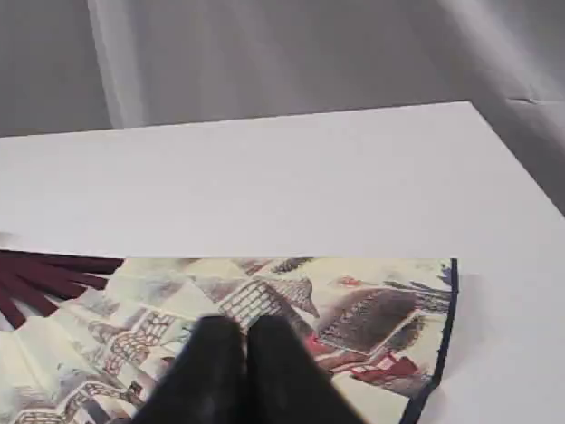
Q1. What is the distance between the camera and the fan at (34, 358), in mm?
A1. About 421 millimeters

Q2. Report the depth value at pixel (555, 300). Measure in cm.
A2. About 47.6 centimeters

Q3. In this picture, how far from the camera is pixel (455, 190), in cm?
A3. About 59.4 centimeters

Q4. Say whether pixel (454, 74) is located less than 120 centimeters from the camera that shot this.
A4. Yes

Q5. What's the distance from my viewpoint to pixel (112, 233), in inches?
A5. About 21.1 inches

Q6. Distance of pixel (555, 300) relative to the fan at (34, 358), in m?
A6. About 0.292 meters

